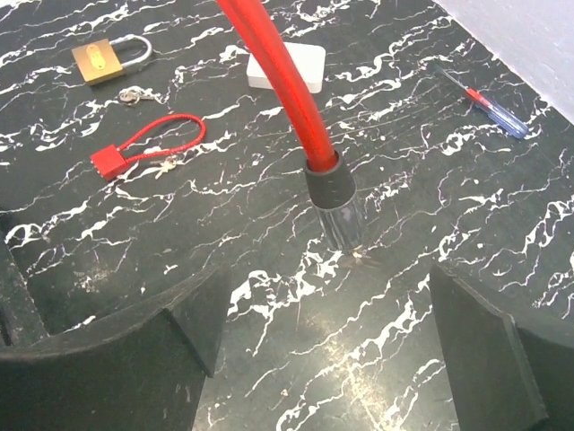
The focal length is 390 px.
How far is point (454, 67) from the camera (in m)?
0.595
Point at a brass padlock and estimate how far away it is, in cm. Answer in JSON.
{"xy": [99, 63], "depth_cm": 52.2}
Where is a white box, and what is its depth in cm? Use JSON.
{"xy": [308, 54], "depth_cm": 55.0}
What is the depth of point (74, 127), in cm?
49.6
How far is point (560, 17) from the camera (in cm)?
51.5
